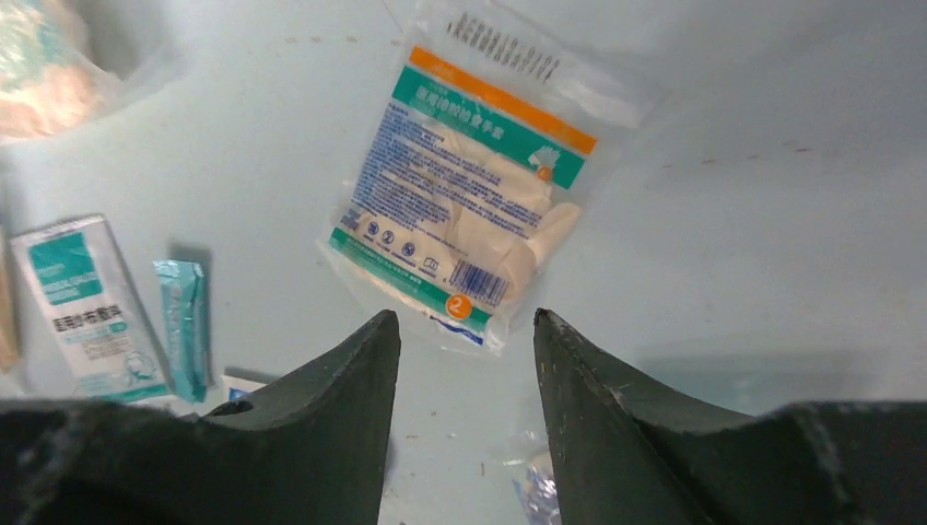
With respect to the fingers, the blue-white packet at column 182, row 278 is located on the left.
